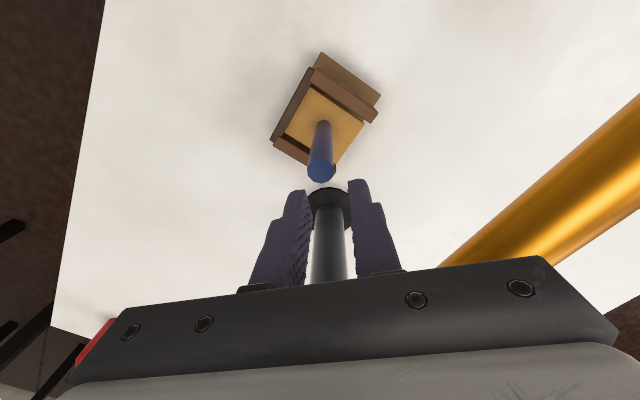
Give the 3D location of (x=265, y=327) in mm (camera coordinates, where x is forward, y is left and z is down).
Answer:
(58, 12, 29)

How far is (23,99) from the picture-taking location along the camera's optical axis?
45.84 inches

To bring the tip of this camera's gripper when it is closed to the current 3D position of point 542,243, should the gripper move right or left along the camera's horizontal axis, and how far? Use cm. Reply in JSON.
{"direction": "right", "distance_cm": 10.1}

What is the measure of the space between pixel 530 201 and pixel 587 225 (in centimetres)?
2.2

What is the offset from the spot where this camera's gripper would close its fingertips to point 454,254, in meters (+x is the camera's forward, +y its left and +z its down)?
(0.004, -0.076, 0.034)

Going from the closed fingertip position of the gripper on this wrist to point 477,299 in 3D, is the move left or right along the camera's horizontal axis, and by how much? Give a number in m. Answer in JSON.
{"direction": "right", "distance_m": 0.027}

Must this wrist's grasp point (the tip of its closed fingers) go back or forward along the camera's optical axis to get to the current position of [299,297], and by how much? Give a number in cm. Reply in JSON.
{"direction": "back", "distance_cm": 8.9}

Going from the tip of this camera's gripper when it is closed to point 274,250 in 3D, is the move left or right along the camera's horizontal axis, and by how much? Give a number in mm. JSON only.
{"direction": "left", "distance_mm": 24}

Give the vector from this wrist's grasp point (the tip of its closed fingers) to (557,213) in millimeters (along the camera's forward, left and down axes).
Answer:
(-33, -104, 7)

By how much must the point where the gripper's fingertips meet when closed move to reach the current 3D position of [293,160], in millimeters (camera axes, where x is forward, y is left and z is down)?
(282, 50, -66)

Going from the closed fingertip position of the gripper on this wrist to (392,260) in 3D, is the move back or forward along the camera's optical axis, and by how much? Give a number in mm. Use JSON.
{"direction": "back", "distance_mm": 68}

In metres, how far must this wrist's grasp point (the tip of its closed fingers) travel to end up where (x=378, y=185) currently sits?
0.316

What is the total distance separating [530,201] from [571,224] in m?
0.018

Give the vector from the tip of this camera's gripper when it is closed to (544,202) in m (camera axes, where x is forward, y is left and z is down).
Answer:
(-0.029, -0.102, 0.002)

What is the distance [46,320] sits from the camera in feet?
4.065

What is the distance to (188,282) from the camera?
1.918ft

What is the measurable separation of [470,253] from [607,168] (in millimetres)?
67

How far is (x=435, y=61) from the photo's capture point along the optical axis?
35.8cm

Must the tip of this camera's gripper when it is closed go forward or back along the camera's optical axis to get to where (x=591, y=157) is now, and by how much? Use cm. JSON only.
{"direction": "back", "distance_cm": 3.8}

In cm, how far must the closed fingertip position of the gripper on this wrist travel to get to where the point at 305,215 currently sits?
2.2
